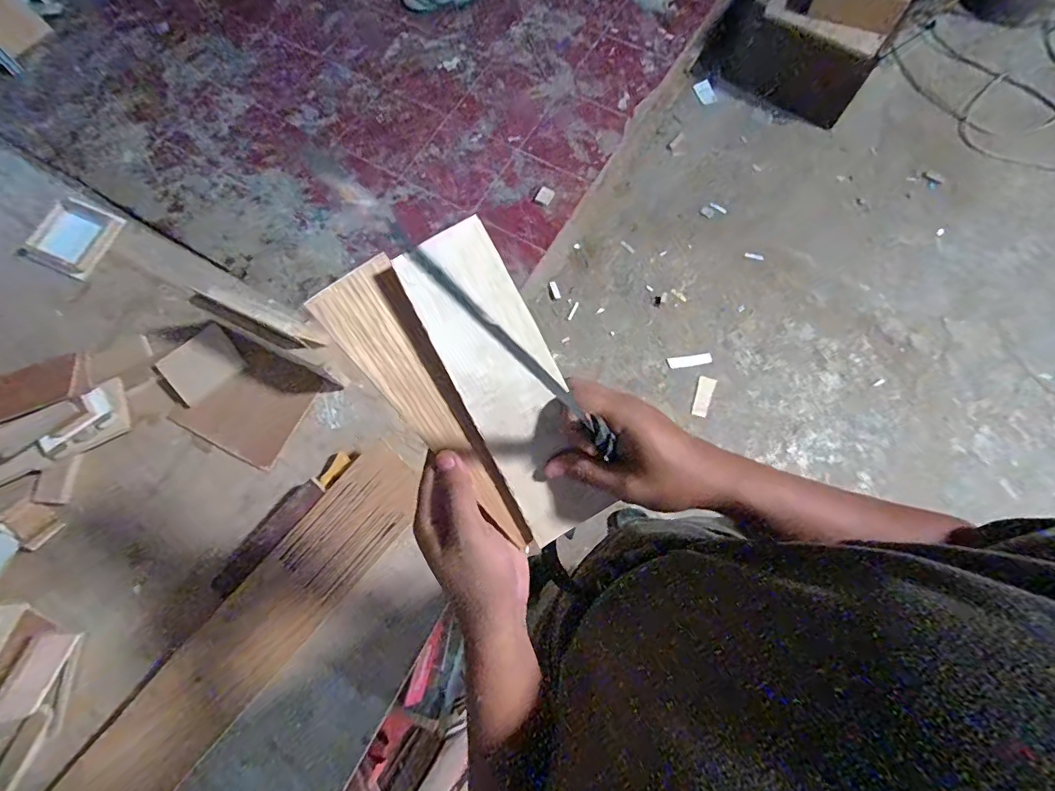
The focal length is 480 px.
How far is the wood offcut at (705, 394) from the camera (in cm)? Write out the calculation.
Edges: (708, 377), (697, 417)
Actual size: about 12.8 cm
Size in pixels = sqrt((708 - 697)^2 + (417 - 377)^2) = 41 px
Depth = focal length * actual size / size in pixels = 480 * 12.8 / 41 = 149.9 cm
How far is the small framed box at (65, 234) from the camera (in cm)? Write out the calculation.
Edges: (94, 205), (51, 268)
Actual size: about 14.9 cm
Size in pixels = sqrt((94 - 51)^2 + (268 - 205)^2) = 76 px
Depth = focal length * actual size / size in pixels = 480 * 14.9 / 76 = 94.1 cm
